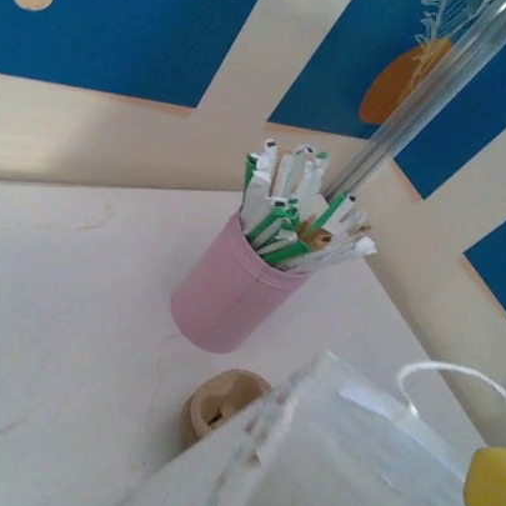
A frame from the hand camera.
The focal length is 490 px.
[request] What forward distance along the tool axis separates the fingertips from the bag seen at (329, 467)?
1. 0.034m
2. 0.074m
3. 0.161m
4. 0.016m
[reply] 3
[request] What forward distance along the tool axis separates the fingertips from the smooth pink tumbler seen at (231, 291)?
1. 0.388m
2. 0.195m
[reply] 1
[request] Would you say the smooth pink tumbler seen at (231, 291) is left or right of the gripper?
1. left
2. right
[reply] 2
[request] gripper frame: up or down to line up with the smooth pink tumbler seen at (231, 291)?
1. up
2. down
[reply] 2
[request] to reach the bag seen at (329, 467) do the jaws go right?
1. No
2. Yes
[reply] 2
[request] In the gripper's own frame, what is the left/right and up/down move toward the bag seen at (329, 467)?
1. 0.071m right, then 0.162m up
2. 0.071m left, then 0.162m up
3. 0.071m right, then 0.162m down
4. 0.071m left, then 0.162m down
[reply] 3
